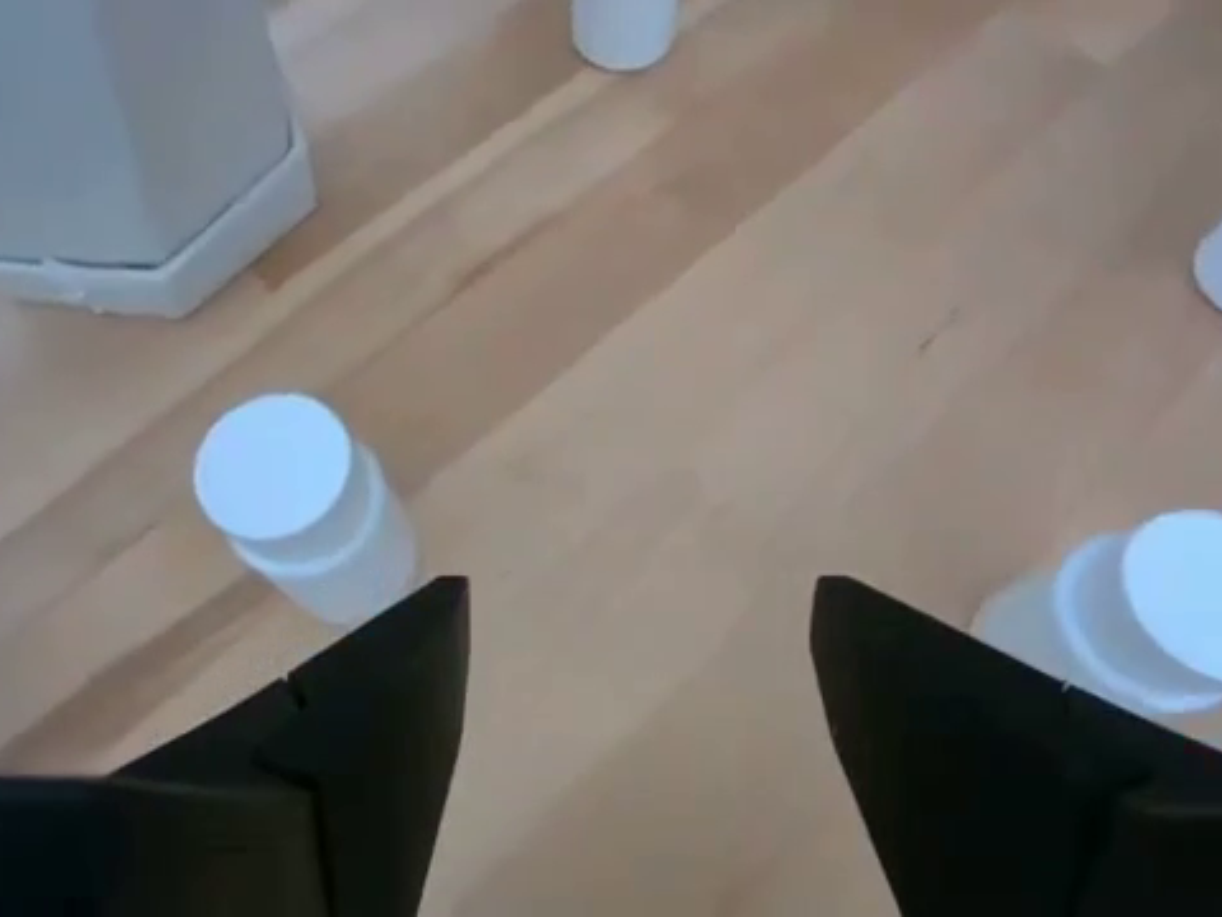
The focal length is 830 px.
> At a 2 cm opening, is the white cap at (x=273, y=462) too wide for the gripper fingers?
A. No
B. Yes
B. Yes
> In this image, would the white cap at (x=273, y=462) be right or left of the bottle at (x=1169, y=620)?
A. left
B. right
A. left
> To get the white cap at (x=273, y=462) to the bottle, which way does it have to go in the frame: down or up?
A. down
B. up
A. down
